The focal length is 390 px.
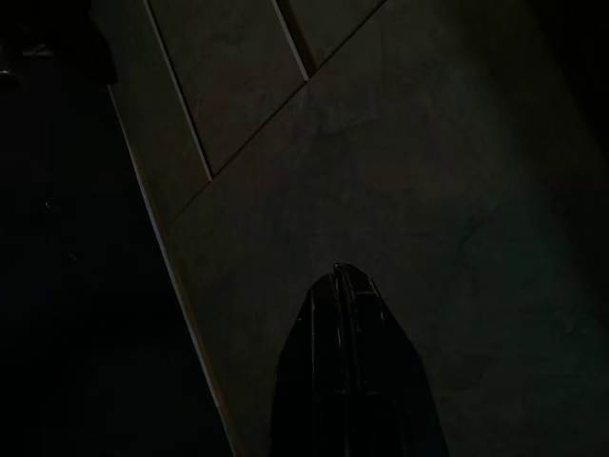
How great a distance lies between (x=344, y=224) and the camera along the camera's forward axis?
0.428 metres

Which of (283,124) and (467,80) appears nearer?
(467,80)

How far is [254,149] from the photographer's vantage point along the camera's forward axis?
1.709ft

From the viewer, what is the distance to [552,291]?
29.5cm

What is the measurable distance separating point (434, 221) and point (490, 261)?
2.33 inches

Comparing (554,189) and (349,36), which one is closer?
(554,189)

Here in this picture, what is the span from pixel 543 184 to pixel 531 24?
118mm

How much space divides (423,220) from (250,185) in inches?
10.26

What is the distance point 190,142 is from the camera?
0.636 m

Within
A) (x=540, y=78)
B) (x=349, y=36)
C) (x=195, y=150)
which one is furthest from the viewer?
(x=195, y=150)

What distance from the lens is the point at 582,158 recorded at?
0.271 m

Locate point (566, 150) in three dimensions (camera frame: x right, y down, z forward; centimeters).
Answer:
(18.9, -5.1, 27.7)

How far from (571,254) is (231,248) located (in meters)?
0.439

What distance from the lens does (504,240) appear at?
0.315 m

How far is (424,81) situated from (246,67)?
0.843ft

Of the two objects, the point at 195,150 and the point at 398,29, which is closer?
the point at 398,29

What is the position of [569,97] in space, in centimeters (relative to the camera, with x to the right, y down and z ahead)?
(18.7, -8.7, 27.2)

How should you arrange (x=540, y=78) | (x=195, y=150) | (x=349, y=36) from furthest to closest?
(x=195, y=150), (x=349, y=36), (x=540, y=78)

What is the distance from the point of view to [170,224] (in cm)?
74.6

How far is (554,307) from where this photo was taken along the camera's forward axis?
0.295m

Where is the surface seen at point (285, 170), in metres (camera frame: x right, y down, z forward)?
(-0.024, -0.063, 0.482)

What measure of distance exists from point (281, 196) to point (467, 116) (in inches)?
9.69

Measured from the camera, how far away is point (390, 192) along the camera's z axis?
1.258ft
